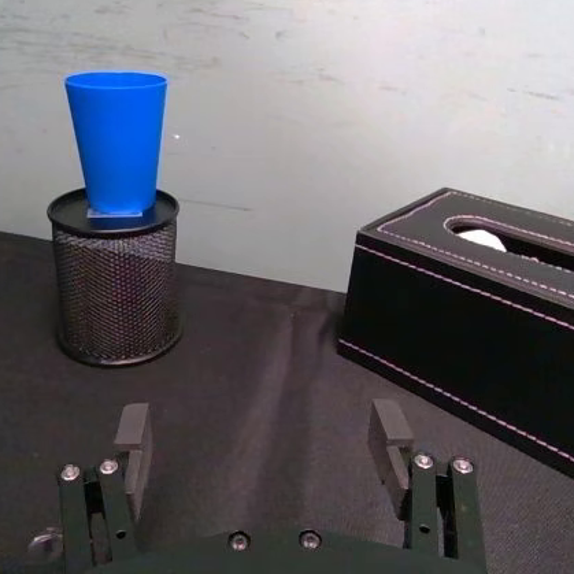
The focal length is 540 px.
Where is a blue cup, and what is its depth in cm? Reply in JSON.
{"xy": [117, 107], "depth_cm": 30.9}
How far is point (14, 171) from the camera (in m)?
0.840
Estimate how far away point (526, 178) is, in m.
0.604
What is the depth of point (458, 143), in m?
0.612
